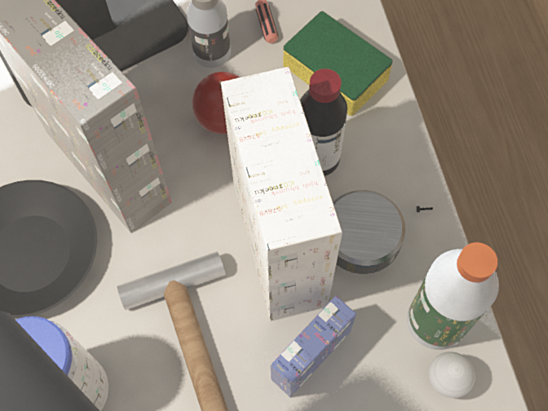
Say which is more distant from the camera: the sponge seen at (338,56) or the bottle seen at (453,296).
sponge

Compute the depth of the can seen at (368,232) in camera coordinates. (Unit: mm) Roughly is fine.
787

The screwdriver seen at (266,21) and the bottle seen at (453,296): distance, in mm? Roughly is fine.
436

